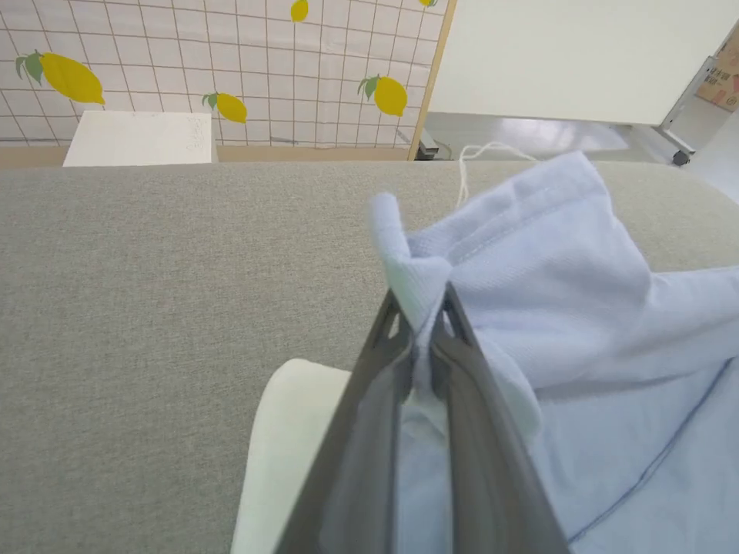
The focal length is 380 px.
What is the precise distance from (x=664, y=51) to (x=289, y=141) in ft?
4.186

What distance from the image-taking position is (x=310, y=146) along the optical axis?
89.4 cm

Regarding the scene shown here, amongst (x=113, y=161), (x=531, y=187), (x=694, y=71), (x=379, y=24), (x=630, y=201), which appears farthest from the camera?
(x=694, y=71)

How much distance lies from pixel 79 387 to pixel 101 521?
6.9 centimetres

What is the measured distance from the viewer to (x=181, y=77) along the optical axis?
712mm

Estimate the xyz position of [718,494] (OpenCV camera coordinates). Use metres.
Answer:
(0.225, 0.142, 0.217)

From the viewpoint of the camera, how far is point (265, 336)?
238mm

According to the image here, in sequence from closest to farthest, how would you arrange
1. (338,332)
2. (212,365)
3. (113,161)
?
(212,365) < (338,332) < (113,161)

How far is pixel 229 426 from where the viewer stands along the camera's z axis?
0.204m

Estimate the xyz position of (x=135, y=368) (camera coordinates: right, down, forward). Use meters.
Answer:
(-0.127, 0.050, 0.216)

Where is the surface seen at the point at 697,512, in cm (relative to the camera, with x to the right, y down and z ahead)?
(20.0, 14.6, 20.7)

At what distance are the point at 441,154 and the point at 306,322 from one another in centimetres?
97.3

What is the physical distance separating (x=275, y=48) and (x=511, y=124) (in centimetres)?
92.6

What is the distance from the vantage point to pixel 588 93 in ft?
3.869

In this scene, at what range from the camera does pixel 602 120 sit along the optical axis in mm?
1291

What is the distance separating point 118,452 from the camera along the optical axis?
7.53 inches

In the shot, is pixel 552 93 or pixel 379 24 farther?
pixel 552 93

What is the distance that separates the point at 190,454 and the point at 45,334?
0.368ft

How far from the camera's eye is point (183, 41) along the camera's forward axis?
2.182 feet

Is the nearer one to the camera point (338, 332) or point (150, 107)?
point (338, 332)

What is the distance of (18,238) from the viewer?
0.871 ft

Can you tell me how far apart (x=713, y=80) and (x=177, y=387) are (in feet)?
10.159

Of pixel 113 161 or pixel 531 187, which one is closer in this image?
pixel 531 187
